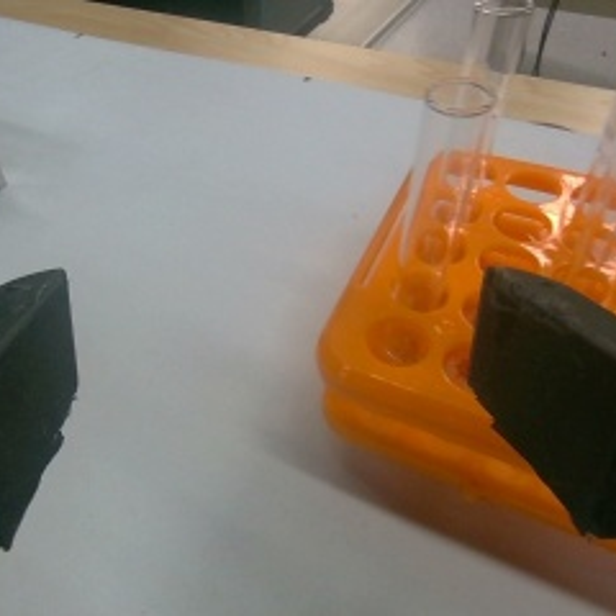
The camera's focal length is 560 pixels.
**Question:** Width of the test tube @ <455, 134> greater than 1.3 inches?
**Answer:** No

